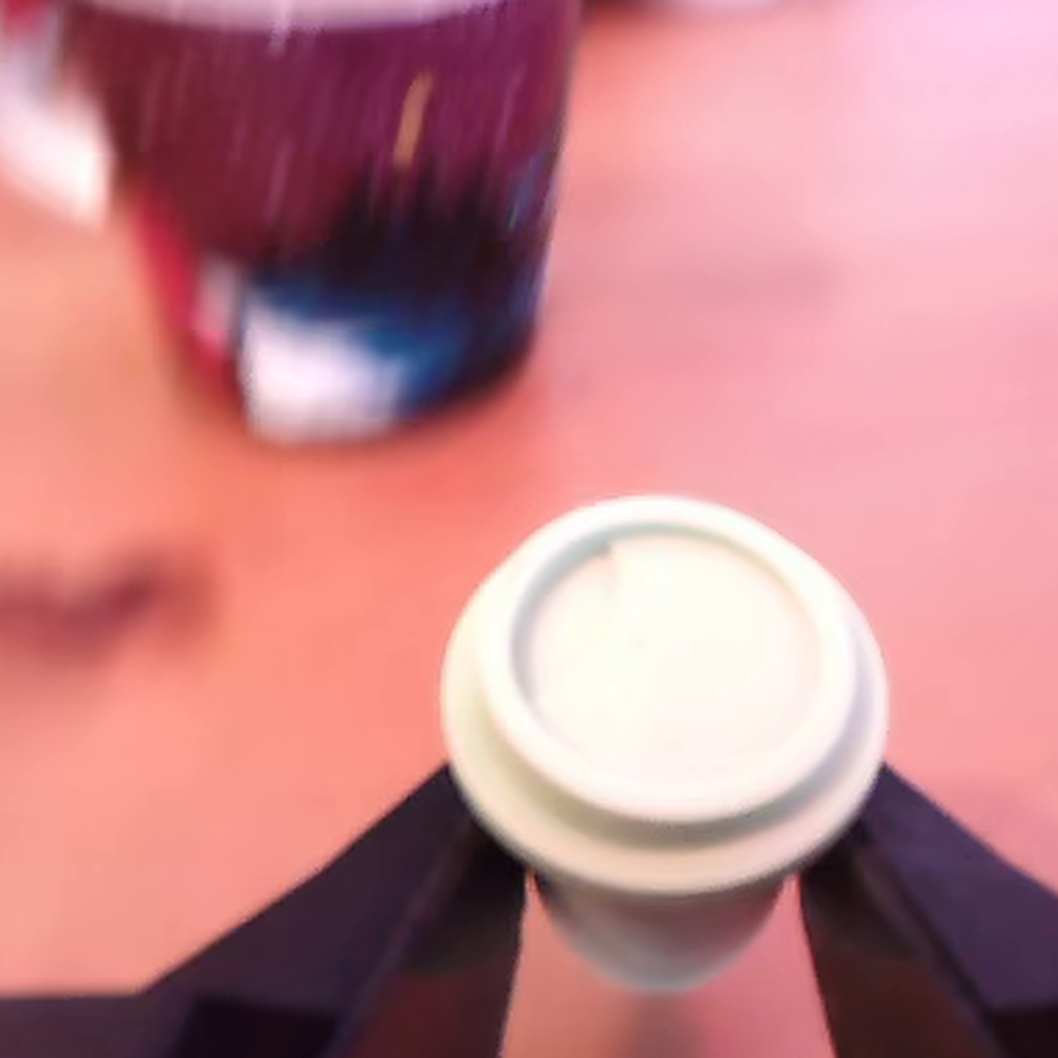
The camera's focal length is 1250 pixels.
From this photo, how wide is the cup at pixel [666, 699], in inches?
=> approximately 1.3 inches
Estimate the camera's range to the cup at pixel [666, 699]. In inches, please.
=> approximately 3.8 inches
